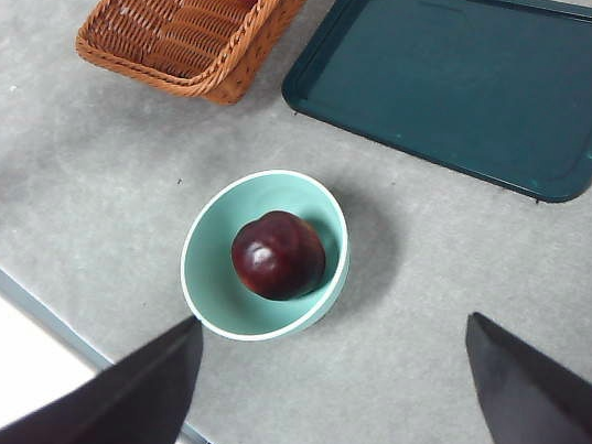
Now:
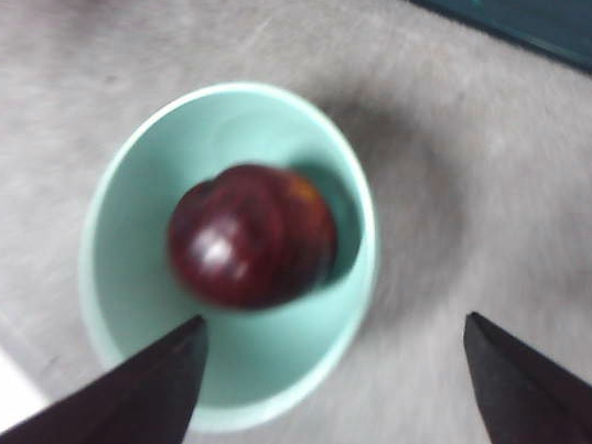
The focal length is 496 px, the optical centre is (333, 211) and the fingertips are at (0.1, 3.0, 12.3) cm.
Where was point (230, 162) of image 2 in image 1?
[267, 211]
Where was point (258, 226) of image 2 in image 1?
[285, 238]
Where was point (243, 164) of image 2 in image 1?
[275, 210]
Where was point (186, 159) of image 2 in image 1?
[239, 214]
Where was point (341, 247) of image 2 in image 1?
[327, 265]
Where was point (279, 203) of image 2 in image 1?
[296, 228]
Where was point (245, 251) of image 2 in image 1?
[277, 252]
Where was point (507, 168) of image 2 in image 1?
[418, 218]
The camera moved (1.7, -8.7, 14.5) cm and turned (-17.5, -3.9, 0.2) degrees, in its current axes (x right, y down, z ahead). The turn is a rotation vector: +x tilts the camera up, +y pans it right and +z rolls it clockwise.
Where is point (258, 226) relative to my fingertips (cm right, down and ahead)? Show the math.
In image 1: (285, 238)
Lens distortion: small
Corrected for the turn = (285, 238) rotated by (17.5, 3.9, -0.2) degrees = (318, 84)
Disparity in y = 84 − 226 = -142 px
Pixels from centre = 84 − 211 = -127 px
Depth = (focal length × move down − pixels from centre × move ahead) ÷ disparity = (496 × (-8.7) − (-127) × 14.5) ÷ (-142) = (-4315.2 − (-1841.5)) ÷ (-142) = -2473.7 ÷ (-142) = 17.4 cm
Right of the camera = (x − centre x) × depth ÷ focal length = (258 − 333) × 17.4 ÷ 496 = -2.6 cm
Down from the camera = (y − centre y) × depth ÷ focal length = (226 − 211) × 17.4 ÷ 496 = 0.5 cm
From the fingertips = (right, down, depth) − fingertips = (-2.6, 0.5, 17.4) − (0.1, 3.0, 12.3) = (-2.7, -2.5, 5.1) cm
Between the fingers? no
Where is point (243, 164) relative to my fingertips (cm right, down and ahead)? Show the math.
In image 1: (275, 210)
Lens distortion: small
Corrected for the turn = (275, 210) rotated by (17.5, 3.9, -0.2) degrees = (307, 54)
Disparity in y = 54 − 164 = -110 px
Pixels from centre = 54 − 211 = -157 px
Depth = (focal length × move down − pixels from centre × move ahead) ÷ disparity = (496 × (-8.7) − (-157) × 14.5) ÷ (-110) = (-4315.2 − (-2276.5)) ÷ (-110) = -2038.7 ÷ (-110) = 18.5 cm
Right of the camera = (x − centre x) × depth ÷ focal length = (243 − 333) × 18.5 ÷ 496 = -3.4 cm
Down from the camera = (y − centre y) × depth ÷ focal length = (164 − 211) × 18.5 ÷ 496 = -1.8 cm
From the fingertips = (right, down, depth) − fingertips = (-3.4, -1.8, 18.5) − (0.1, 3.0, 12.3) = (-3.5, -4.8, 6.2) cm
Between the fingers? no
